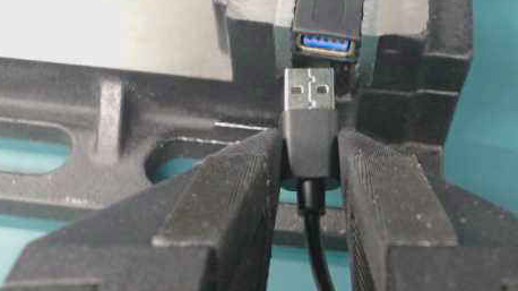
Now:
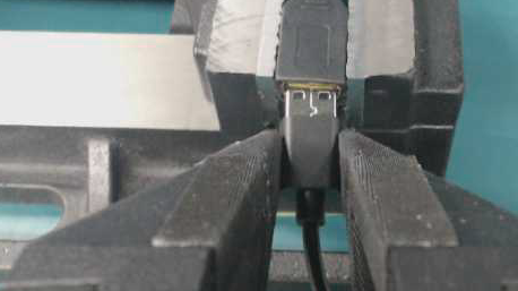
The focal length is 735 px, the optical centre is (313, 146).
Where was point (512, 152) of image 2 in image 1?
[506, 125]
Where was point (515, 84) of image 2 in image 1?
[514, 63]
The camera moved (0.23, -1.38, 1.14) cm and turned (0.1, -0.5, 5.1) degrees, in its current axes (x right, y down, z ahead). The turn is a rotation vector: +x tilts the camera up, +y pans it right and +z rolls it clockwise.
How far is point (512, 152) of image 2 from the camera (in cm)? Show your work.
Match in image 1: (506, 125)
Lens distortion: small
Without the rotation = (506, 125) rotated by (-0.1, 0.5, -5.1) degrees = (510, 109)
Shift in y = 109 - 152 = -43 px
Pixels from centre = 109 - 146 = -37 px
Depth = (focal length * move down - pixels from centre * move ahead) / shift = (735 * (-1.38) - (-37) * 1.14) / (-43) = (-1014.3 - (-42.18)) / (-43) = -972.12 / (-43) = 22.6 cm
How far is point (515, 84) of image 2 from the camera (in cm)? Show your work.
Match in image 1: (514, 63)
Lens distortion: small
Without the rotation = (514, 63) rotated by (-0.1, 0.5, -5.1) degrees = (513, 46)
Shift in y = 46 - 84 = -38 px
Pixels from centre = 46 - 146 = -100 px
Depth = (focal length * move down - pixels from centre * move ahead) / shift = (735 * (-1.38) - (-100) * 1.14) / (-38) = (-1014.3 - (-114)) / (-38) = -900.3 / (-38) = 23.7 cm
